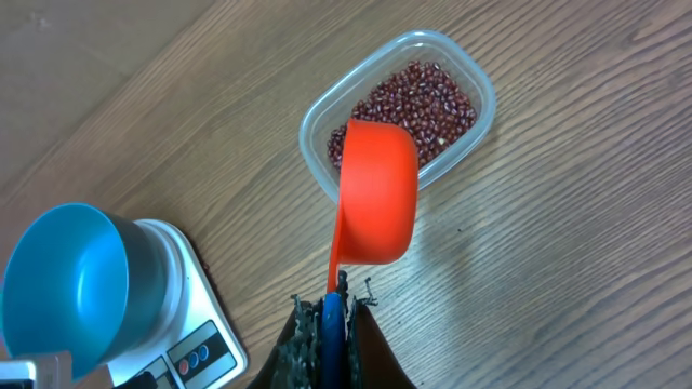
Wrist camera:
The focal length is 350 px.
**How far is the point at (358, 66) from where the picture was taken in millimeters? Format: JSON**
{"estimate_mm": 308}

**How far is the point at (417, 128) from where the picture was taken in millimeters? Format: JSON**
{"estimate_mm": 311}

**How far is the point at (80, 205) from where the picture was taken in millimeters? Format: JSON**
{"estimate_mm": 338}

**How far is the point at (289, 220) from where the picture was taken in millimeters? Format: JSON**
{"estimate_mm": 383}

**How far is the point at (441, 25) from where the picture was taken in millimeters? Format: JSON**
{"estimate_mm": 373}

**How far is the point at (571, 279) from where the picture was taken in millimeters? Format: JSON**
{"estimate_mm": 293}

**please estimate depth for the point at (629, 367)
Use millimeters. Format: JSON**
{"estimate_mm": 271}

